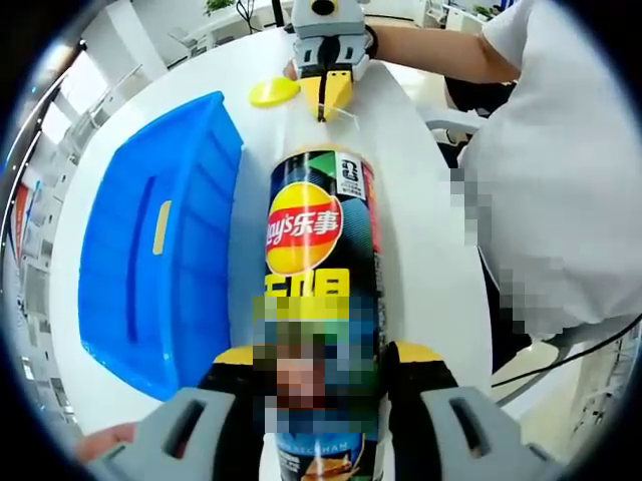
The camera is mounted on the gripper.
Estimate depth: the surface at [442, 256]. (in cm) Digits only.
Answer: 14.8
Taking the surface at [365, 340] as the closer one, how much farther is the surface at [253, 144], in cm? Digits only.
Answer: 11.6
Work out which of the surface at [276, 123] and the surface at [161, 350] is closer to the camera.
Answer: surface at [161, 350]
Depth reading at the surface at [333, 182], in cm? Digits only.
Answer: 9.6
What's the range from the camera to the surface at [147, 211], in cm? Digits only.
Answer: 18.2
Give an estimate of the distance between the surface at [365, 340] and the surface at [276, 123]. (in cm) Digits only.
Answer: 22.5
